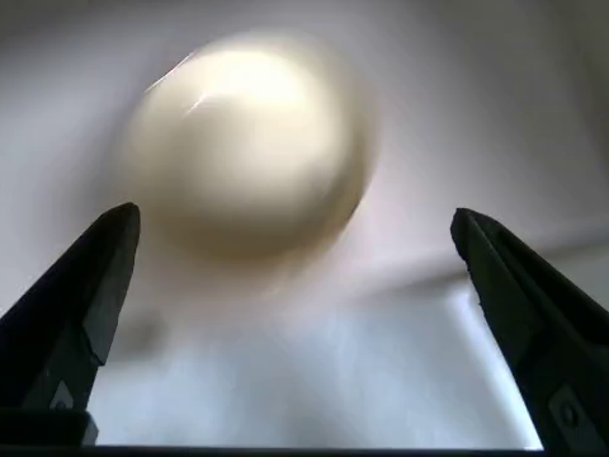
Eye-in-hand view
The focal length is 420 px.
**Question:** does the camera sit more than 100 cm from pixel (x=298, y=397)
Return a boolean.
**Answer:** False

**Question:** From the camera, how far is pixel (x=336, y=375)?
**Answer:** 62.5 cm.

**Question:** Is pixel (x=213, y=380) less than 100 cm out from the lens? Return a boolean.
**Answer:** True

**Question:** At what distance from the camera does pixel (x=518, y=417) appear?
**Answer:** 58.5 cm.

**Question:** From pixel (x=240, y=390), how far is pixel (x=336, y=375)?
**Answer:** 15.0 cm.

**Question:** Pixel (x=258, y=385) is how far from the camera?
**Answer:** 63.4 cm.

